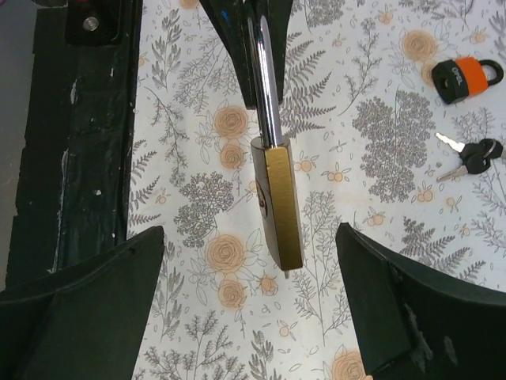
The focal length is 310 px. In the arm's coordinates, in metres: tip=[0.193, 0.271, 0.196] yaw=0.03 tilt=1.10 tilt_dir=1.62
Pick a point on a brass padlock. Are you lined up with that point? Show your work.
Brass padlock: at (271, 152)
Spot straight below the gripper: (258, 250)
Gap right in the image ≈ 0.010 m
Gap up in the image ≈ 0.027 m
Image right, in the arm's axes = (cos(yaw), sin(yaw)) = (cos(0.03), sin(0.03)) = (1.000, 0.030)
Image up, in the arm's axes = (-sin(yaw), cos(yaw)) = (-0.030, 1.000)
Move = gap right × image right + gap up × image up = 0.010 × (1.000, 0.030) + 0.027 × (-0.030, 1.000) = (0.009, 0.027) m
Target = tip + move = (0.193, 0.271) + (0.009, 0.027) = (0.202, 0.298) m
Length of the move = √(0.009² + 0.027²) = 0.028 m
Lined up (within 0.02 m)? 0.028 ≥ 0.02, so no
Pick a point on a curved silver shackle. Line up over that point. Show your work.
Curved silver shackle: at (267, 106)
Spot straight below the gripper: (258, 250)
Gap right in the image ≈ 0.008 m
Gap up in the image ≈ 0.047 m
Image right, in the arm's axes = (cos(yaw), sin(yaw)) = (cos(0.03), sin(0.03)) = (1.000, 0.030)
Image up, in the arm's axes = (-sin(yaw), cos(yaw)) = (-0.030, 1.000)
Move = gap right × image right + gap up × image up = 0.008 × (1.000, 0.030) + 0.047 × (-0.030, 1.000) = (0.007, 0.047) m
Target = tip + move = (0.193, 0.271) + (0.007, 0.047) = (0.200, 0.318) m
Length of the move = √(0.007² + 0.047²) = 0.048 m
Lined up before moving (within 0.02 m)? 0.048 ≥ 0.02, so no
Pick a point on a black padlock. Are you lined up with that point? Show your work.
Black padlock: at (459, 79)
Spot straight below the gripper: (258, 250)
Gap right in the image ≈ 0.213 m
Gap up in the image ≈ 0.177 m
Image right, in the arm's axes = (cos(yaw), sin(yaw)) = (cos(0.03), sin(0.03)) = (1.000, 0.030)
Image up, in the arm's axes = (-sin(yaw), cos(yaw)) = (-0.030, 1.000)
Move = gap right × image right + gap up × image up = 0.213 × (1.000, 0.030) + 0.177 × (-0.030, 1.000) = (0.208, 0.183) m
Target = tip + move = (0.193, 0.271) + (0.208, 0.183) = (0.401, 0.454) m
Length of the move = √(0.208² + 0.183²) = 0.277 m
Lined up (within 0.02 m)? 0.277 ≥ 0.02, so no
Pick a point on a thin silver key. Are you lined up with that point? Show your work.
Thin silver key: at (457, 146)
Spot straight below the gripper: (258, 250)
Gap right in the image ≈ 0.217 m
Gap up in the image ≈ 0.112 m
Image right, in the arm's axes = (cos(yaw), sin(yaw)) = (cos(0.03), sin(0.03)) = (1.000, 0.030)
Image up, in the arm's axes = (-sin(yaw), cos(yaw)) = (-0.030, 1.000)
Move = gap right × image right + gap up × image up = 0.217 × (1.000, 0.030) + 0.112 × (-0.030, 1.000) = (0.214, 0.119) m
Target = tip + move = (0.193, 0.271) + (0.214, 0.119) = (0.407, 0.390) m
Length of the move = √(0.214² + 0.119²) = 0.245 m
Lined up (within 0.02 m)? 0.245 ≥ 0.02, so no
